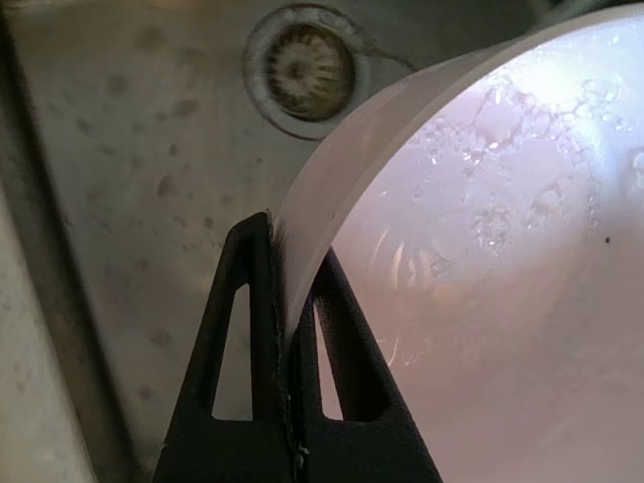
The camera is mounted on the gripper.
- For this image, determine the depth of the point at column 264, row 169. Report lengths in m. Answer in JSON.
- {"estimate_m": 0.506}
- In this image, is the point at column 253, row 55 over 0.9 m away from the camera? Answer in JSON.
- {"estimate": false}
- Estimate how far from the lens the point at column 490, row 25 is. Report lengths in m. Answer in JSON.
- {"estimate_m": 0.590}
- What depth would a depth sensor at the camera report for the point at column 65, row 60? Report lengths in m. Answer in JSON.
- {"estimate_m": 0.457}
- From this vantage point, how far off is the point at column 79, row 28? Report lengths in m. Answer in JSON.
- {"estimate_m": 0.463}
- Depth to the point at column 248, row 35, please. Report lengths in m. Answer in JSON.
- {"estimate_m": 0.512}
- depth of the point at column 300, row 133
Report lengths in m. Answer in JSON.
- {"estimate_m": 0.520}
